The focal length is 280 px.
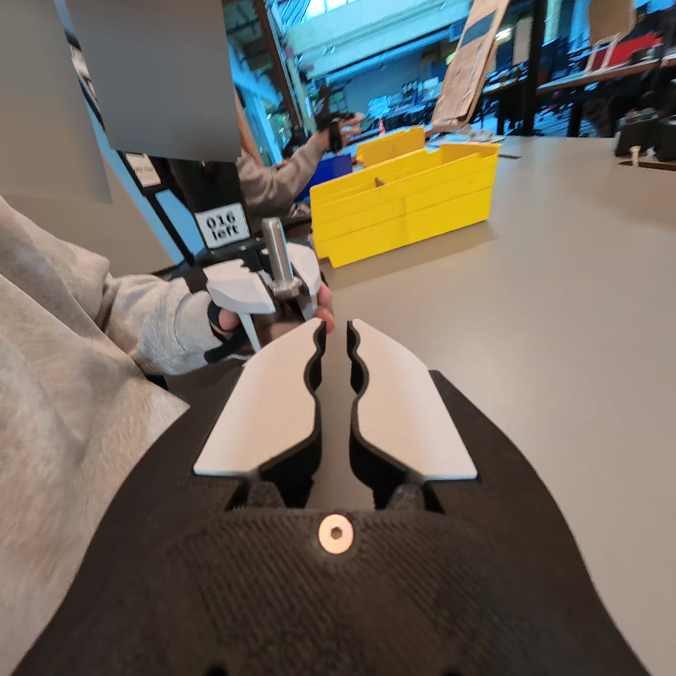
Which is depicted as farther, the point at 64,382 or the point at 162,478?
the point at 64,382

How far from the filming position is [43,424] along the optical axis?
191mm

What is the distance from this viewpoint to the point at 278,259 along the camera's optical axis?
0.443 ft

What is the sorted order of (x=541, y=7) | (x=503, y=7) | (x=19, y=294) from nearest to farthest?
(x=19, y=294) < (x=503, y=7) < (x=541, y=7)

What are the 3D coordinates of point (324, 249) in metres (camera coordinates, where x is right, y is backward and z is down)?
(-0.021, -0.459, -0.143)

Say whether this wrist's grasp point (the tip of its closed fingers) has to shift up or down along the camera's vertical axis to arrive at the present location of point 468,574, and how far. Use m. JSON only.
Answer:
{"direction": "down", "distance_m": 0.045}

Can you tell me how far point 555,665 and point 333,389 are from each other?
23.0 centimetres

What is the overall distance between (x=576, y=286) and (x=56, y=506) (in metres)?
0.44

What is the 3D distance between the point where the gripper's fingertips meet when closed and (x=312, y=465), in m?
0.08

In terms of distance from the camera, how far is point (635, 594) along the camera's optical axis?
0.12 metres

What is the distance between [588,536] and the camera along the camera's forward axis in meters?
0.14

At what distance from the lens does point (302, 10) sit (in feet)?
15.94

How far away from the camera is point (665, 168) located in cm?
44.1

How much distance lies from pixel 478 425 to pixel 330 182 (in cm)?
60.1

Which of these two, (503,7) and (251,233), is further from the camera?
(503,7)

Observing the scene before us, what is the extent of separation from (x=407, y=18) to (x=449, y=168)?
7.00m

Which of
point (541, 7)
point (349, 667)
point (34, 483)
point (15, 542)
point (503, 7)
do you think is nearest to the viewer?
point (349, 667)

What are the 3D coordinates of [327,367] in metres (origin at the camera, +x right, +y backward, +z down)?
(-0.010, -0.292, 0.030)

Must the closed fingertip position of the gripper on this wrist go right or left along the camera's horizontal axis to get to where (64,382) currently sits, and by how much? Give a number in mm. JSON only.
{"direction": "left", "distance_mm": 216}

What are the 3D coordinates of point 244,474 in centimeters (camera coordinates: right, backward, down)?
(-2.1, -6.4, 3.1)

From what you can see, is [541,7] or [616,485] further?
[541,7]

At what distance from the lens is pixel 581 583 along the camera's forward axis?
1.91 inches

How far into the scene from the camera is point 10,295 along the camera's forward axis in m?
0.21

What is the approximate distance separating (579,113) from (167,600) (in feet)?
11.95

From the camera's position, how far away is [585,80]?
1876 mm

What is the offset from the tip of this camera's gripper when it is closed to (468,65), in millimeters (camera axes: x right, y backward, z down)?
(448, -825, -925)

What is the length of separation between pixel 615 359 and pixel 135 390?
0.42 m
